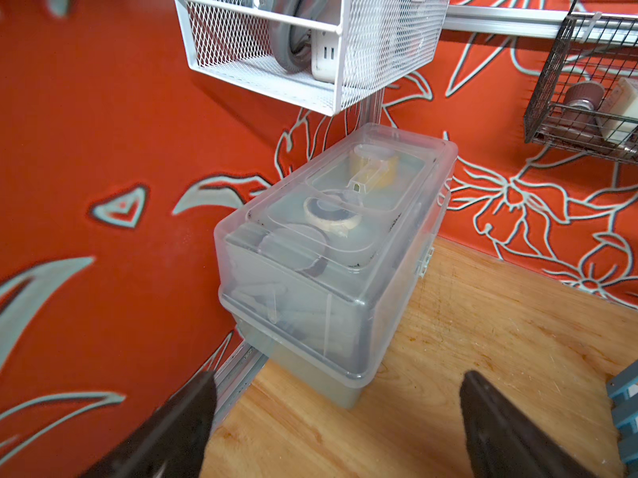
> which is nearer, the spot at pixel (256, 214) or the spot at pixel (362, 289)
The spot at pixel (362, 289).
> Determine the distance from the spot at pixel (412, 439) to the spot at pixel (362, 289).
I get 22.6 cm.
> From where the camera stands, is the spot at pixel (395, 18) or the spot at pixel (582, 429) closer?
That would be the spot at pixel (395, 18).
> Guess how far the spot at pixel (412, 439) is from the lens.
The camera is 33.0 cm from the spot at pixel (412, 439).
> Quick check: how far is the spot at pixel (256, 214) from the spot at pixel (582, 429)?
~48.4 cm
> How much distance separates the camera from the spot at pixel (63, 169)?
19.8 cm, roughly.
